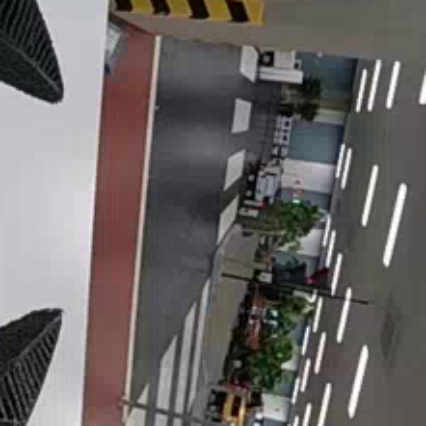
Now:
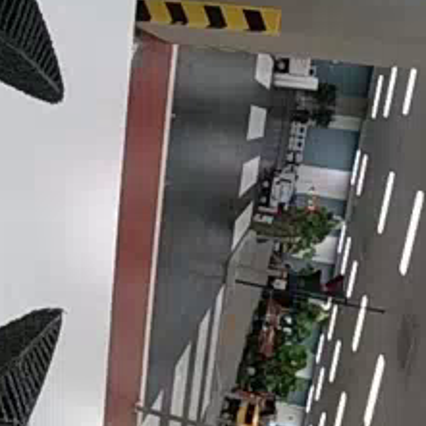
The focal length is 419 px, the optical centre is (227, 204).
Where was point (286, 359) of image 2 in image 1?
[272, 351]
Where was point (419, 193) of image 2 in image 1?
[402, 186]
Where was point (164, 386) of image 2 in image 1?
[150, 379]
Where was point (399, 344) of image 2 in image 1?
[383, 336]
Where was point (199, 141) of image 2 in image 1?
[183, 135]
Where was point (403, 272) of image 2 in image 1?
[387, 264]
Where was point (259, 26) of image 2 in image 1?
[242, 16]
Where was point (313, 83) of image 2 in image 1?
[298, 77]
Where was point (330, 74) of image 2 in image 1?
[315, 67]
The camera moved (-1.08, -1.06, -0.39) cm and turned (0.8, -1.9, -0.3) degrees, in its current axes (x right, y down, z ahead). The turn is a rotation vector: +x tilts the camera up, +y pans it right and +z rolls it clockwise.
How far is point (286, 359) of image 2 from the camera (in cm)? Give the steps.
Same point in image 1: (272, 351)
Lens distortion: small
Corrected for the turn = (272, 351) rotated by (-0.8, 1.9, 0.3) degrees = (286, 358)
Disparity in y = 358 - 359 = -1 px, too small to triangulate
Estimated depth ≈ 1019.6 cm
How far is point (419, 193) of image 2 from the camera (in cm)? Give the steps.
Same point in image 1: (402, 186)
Lens distortion: small
Corrected for the turn = (402, 186) rotated by (-0.8, 1.9, 0.3) degrees = (419, 193)
Disparity in x = 419 - 419 = 0 px, too small to triangulate
Estimated depth ≈ 606.1 cm
